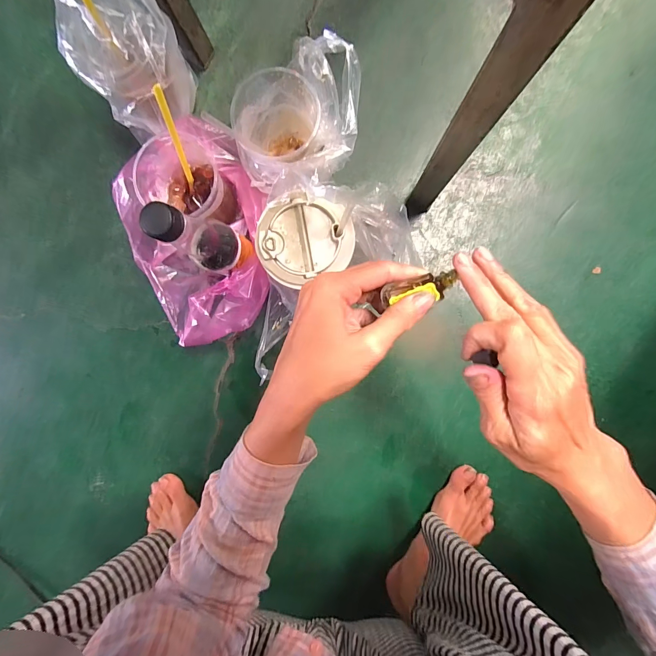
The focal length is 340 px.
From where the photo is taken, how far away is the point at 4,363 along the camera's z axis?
52.6 cm

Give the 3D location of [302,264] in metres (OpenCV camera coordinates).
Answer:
(-0.025, -0.060, 0.324)

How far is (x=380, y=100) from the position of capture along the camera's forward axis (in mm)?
472

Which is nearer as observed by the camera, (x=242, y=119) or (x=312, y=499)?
(x=242, y=119)

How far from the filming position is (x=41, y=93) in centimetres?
50.1

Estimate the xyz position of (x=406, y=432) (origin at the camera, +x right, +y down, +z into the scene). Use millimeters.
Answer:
(114, 152, 495)

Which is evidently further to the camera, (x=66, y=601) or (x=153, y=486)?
(x=153, y=486)

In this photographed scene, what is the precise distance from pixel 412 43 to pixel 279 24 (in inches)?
7.32

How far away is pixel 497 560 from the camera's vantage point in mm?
489

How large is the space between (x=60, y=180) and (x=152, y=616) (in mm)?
558

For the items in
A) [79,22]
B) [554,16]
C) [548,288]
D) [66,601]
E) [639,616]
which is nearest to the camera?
[554,16]

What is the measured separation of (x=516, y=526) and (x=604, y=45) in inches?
26.30

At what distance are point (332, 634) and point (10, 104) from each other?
84.2 centimetres

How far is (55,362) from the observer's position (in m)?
0.52

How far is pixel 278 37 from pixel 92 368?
546 millimetres

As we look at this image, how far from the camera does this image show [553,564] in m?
0.47

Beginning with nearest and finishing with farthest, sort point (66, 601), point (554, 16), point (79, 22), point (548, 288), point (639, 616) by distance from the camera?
point (554, 16), point (639, 616), point (66, 601), point (79, 22), point (548, 288)

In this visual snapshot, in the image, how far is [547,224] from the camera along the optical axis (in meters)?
0.47

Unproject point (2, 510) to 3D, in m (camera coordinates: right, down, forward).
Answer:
(-0.511, 0.287, 0.535)

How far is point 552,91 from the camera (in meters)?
0.46

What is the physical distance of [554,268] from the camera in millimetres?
472

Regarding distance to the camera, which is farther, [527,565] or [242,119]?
[527,565]

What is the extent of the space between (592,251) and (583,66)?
9.62 inches
